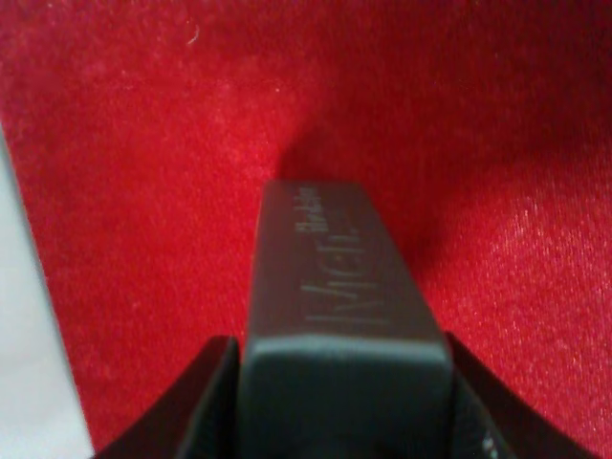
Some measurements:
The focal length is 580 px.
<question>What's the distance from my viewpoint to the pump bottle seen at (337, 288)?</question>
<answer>Roughly 4.4 inches from the viewpoint.</answer>
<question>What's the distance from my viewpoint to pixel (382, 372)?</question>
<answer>Roughly 3.7 inches from the viewpoint.</answer>
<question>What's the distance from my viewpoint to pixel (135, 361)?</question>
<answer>Roughly 9.5 inches from the viewpoint.</answer>
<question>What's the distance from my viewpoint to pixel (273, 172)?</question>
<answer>Roughly 7.9 inches from the viewpoint.</answer>
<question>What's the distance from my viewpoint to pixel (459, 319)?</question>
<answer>Roughly 7.6 inches from the viewpoint.</answer>
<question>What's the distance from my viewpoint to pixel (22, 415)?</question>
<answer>Roughly 9.3 inches from the viewpoint.</answer>
